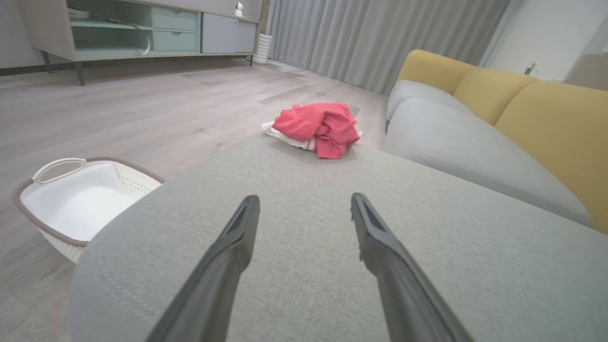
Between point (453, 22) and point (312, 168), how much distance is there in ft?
12.443

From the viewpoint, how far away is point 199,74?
6.775 ft

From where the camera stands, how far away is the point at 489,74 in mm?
1824

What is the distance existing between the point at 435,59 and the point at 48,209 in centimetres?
310.4

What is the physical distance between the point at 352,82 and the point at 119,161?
3.572m

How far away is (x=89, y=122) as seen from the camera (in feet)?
3.357

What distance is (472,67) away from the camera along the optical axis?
235.5 centimetres

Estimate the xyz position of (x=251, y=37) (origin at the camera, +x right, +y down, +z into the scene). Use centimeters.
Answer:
(-60.0, -166.3, 264.4)

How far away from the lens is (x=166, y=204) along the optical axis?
0.860 feet

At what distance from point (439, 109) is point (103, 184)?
146.4cm

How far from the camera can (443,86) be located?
8.160ft

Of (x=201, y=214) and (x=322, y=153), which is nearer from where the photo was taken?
(x=201, y=214)

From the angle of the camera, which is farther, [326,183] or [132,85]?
[132,85]

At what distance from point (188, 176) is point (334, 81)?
3548 mm

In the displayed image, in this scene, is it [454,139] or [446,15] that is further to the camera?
[446,15]

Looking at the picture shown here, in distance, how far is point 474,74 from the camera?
6.916 feet

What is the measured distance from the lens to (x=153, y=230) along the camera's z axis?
0.231 meters

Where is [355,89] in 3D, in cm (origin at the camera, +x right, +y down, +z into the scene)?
(74.0, -131.8, 332.2)

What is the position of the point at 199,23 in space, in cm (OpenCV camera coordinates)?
(-87.9, -133.0, 190.2)

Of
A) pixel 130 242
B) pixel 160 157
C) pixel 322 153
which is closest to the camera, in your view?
pixel 130 242

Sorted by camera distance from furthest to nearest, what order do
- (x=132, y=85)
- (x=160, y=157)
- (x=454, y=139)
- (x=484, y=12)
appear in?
(x=484, y=12), (x=132, y=85), (x=160, y=157), (x=454, y=139)

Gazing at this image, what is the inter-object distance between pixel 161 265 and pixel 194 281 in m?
0.176

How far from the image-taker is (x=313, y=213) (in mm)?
281
